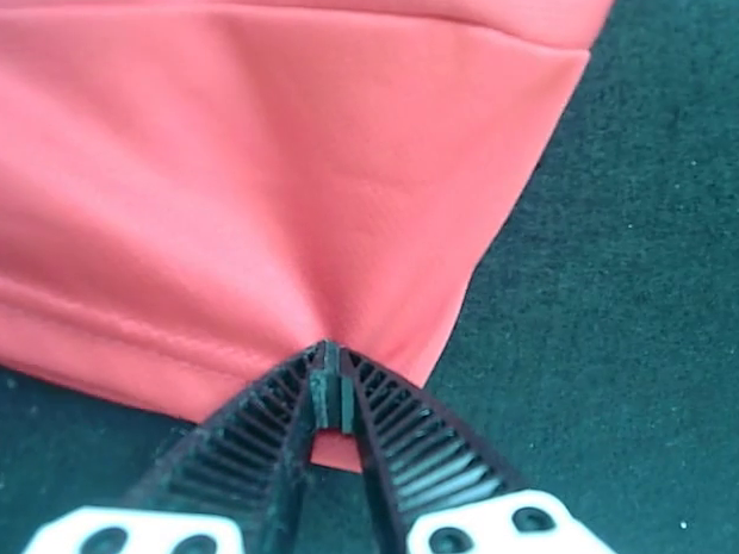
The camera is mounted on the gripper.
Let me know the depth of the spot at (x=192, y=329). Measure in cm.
Roughly 12.1 cm from the viewpoint.
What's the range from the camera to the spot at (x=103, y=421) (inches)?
About 4.7 in from the camera.
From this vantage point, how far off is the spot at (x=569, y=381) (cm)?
14.3 cm.
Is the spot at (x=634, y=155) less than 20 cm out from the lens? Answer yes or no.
Yes
